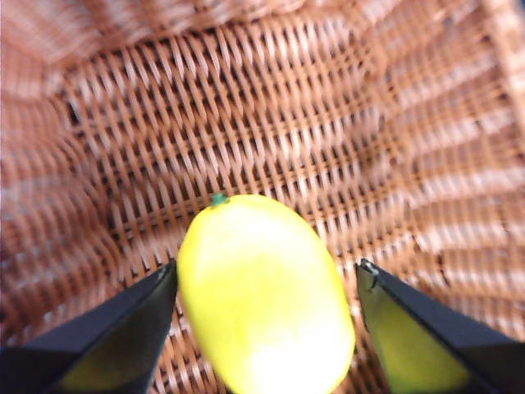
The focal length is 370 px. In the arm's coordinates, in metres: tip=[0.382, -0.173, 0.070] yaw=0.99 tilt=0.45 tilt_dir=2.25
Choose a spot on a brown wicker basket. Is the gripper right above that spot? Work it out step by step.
Brown wicker basket: pixel (287, 107)
Where the gripper would land: (255, 269)
Gap right in the image ≈ 0.015 m
Gap up in the image ≈ 0.076 m
Image right, in the arm's axes = (cos(yaw), sin(yaw)) = (cos(0.99), sin(0.99)) = (0.549, 0.836)
Image up, in the arm's axes = (-sin(yaw), cos(yaw)) = (-0.836, 0.549)
Move = gap right * image right + gap up * image up = 0.015 * (0.549, 0.836) + 0.076 * (-0.836, 0.549) = (-0.055, 0.054) m
Target = tip + move = (0.382, -0.173) + (-0.055, 0.054) = (0.327, -0.119) m
Distance to move = sqrt((-0.055)^2 + 0.054^2) = 0.077 m
Lined up (within 0.02 m)? 0.077 >= 0.02, so no
